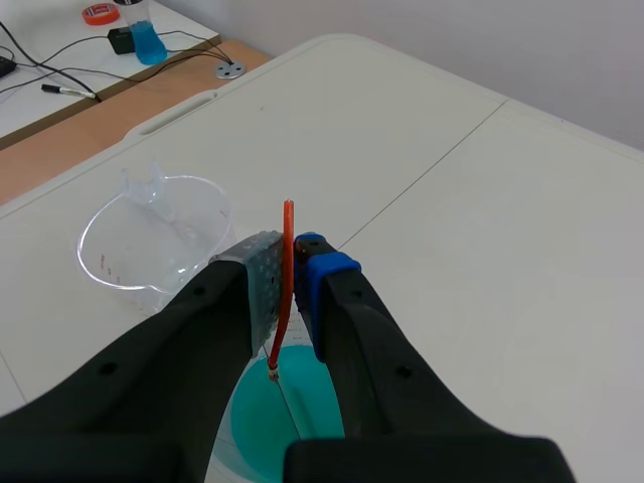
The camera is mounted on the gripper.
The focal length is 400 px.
How far from the camera would you say the point at 373,403 is? -> About 6.2cm.
Compare the depth of the orange handle at 287,272 and the point at 37,59. Which is farther? -> The point at 37,59.
Say which is nearer to the lens: the point at 314,111 or the point at 524,238. -> The point at 524,238.
Is the point at 535,89 farther from the camera than the point at 271,176, or is it the other way around? -> The point at 535,89.
Checking: how far is the point at 315,46 from my camera right now? -> About 52.9cm.
I need the actual distance from the orange handle at 287,272 to the point at 315,46, not the on-screen one. -> About 48.9cm.
